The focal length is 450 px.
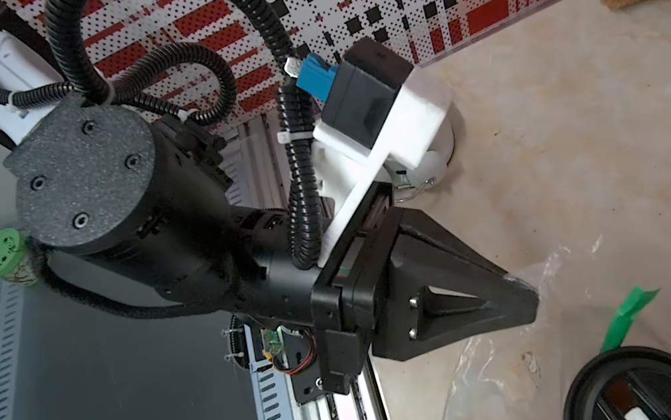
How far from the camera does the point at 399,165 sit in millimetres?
190

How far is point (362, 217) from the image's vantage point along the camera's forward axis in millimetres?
239

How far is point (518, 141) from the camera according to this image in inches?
20.94

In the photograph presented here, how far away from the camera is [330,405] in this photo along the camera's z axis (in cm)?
47.7

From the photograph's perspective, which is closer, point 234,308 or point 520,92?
point 234,308

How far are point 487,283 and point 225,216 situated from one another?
131 mm

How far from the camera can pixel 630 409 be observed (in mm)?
223

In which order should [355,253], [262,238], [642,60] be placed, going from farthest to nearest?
[642,60] > [262,238] > [355,253]

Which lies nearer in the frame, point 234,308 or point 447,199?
point 234,308

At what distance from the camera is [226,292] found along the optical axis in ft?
0.789

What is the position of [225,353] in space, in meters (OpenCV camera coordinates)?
(-0.128, 0.163, 0.558)

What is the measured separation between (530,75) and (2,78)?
539 millimetres

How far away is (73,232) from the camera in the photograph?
0.182 meters

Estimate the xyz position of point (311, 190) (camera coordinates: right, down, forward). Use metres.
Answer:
(-0.009, -0.007, 0.201)

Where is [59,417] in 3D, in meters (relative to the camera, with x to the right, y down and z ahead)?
(-0.342, 0.247, 0.613)

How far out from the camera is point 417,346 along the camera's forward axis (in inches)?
9.10

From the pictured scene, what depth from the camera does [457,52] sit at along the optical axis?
635mm

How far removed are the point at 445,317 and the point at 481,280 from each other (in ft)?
0.114

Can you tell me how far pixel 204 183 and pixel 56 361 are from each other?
0.582m

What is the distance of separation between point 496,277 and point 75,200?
18.3cm

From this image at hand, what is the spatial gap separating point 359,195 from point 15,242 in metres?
0.696

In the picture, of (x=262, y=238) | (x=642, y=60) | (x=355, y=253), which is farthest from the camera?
(x=642, y=60)

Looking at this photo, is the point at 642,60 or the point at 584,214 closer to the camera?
the point at 584,214
